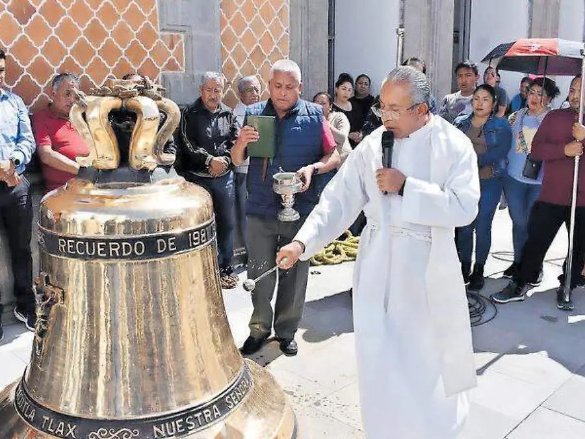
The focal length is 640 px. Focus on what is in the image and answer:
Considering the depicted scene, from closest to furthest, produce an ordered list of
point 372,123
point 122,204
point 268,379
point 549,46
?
1. point 122,204
2. point 268,379
3. point 549,46
4. point 372,123

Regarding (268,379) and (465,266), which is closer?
(268,379)

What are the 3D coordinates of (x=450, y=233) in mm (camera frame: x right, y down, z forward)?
(706, 61, 2903)

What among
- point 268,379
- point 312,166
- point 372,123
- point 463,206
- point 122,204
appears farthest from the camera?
point 372,123

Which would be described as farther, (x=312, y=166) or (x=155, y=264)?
(x=312, y=166)

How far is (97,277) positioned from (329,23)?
380 inches

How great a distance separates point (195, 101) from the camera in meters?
6.26

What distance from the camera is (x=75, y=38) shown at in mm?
5689

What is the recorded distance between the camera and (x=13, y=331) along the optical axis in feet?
16.7

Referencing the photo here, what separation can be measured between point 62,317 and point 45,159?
4.10 meters

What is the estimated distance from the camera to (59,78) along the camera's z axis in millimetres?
5259

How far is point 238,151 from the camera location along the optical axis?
4.22 meters

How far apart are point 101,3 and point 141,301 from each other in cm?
508

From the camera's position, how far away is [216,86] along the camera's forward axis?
6084 mm

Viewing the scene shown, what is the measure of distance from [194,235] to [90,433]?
1.63 feet

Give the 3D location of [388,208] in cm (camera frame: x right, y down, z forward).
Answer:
(44, -5, 296)

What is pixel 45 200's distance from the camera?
57.4 inches

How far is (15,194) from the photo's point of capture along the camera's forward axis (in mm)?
4950

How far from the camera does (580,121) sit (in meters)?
5.56

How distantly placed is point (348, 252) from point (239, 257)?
129 cm

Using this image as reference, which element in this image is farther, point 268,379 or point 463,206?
point 463,206

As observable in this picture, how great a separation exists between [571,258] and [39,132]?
4.84m

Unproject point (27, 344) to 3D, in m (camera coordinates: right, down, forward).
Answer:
(-2.02, 0.95, 4.79)
